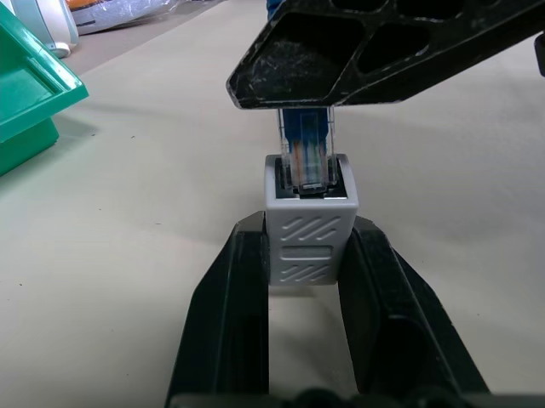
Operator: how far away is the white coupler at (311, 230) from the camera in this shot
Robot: About 0.079 m
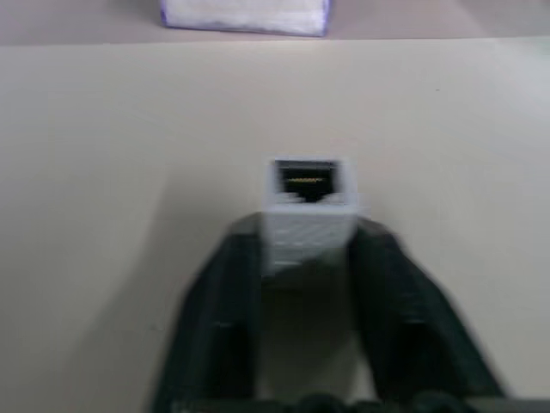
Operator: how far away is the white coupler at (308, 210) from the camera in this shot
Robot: About 0.074 m
